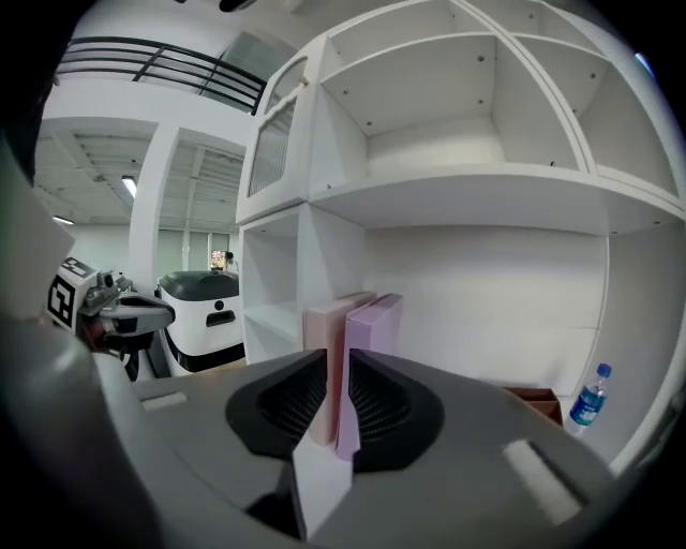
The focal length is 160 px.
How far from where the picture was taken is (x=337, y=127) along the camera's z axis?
31.9 centimetres

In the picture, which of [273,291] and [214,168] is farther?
[214,168]

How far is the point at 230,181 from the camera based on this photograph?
220.2 centimetres

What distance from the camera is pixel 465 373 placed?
13.42 inches

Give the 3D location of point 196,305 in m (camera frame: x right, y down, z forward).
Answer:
(-0.706, 0.168, 0.626)

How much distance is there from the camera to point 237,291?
2.751ft

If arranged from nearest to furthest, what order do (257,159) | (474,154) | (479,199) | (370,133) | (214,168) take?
(479,199) < (474,154) < (257,159) < (370,133) < (214,168)

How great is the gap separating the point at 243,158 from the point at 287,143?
1965 millimetres

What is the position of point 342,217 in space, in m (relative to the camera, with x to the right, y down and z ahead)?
(0.001, -0.118, 0.346)

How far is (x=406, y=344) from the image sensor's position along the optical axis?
1.475 ft

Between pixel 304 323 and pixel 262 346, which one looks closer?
pixel 304 323

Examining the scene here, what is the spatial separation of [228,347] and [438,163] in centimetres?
120.5

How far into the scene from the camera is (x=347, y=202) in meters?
0.256

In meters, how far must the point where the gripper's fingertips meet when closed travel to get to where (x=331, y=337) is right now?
0.144

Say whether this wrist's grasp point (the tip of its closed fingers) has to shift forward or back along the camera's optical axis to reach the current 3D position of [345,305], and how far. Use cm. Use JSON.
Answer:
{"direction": "forward", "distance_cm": 18.2}

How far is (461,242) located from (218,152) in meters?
2.476

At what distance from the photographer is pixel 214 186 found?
2233 millimetres

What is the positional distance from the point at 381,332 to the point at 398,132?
550mm

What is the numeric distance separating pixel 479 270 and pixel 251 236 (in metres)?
0.624

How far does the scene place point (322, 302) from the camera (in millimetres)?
315

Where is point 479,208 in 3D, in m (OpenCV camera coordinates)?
(0.229, -0.103, 0.212)

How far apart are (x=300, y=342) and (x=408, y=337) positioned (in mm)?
333

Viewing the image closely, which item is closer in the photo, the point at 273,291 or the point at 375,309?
the point at 375,309

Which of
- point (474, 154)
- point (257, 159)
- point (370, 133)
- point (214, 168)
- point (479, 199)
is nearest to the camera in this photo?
point (479, 199)

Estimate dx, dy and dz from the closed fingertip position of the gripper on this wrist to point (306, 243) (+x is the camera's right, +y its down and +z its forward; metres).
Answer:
(-0.054, -0.099, 0.166)

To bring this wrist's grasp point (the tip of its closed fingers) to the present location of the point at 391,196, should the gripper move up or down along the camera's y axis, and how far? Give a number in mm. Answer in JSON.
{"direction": "up", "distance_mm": 162}

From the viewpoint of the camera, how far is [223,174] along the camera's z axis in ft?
6.337
